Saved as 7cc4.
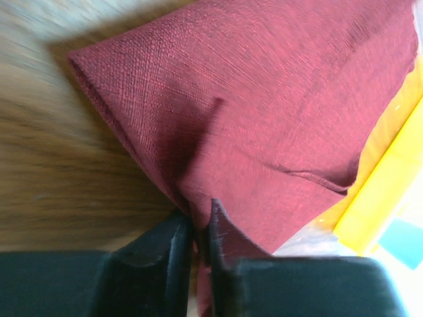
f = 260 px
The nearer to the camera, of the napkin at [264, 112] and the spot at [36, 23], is the spot at [36, 23].
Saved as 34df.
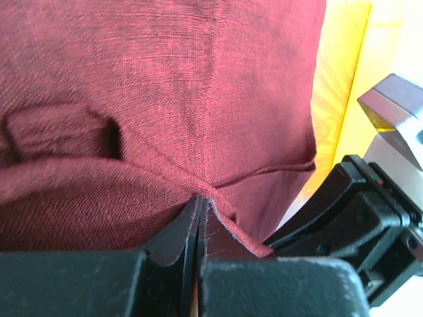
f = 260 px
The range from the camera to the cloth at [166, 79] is 116 millimetres.
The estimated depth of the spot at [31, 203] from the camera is 82 millimetres.
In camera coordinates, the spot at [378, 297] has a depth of 165 millimetres.
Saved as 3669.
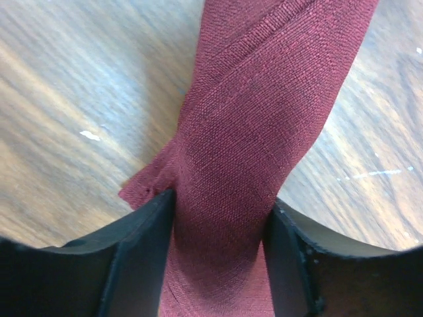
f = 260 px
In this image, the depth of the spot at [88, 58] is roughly 118 millimetres.
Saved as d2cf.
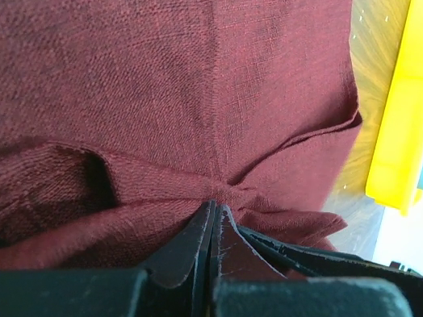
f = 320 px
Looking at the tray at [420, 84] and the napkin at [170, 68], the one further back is the tray.
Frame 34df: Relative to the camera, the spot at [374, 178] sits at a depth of 159 millimetres.
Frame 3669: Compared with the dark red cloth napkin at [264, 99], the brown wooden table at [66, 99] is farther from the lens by 23 millimetres.
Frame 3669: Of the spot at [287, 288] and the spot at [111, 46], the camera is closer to the spot at [287, 288].
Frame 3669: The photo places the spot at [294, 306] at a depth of 81 millimetres.
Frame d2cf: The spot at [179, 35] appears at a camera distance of 117 millimetres.
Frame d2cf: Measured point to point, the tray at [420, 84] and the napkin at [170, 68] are 404 millimetres apart.
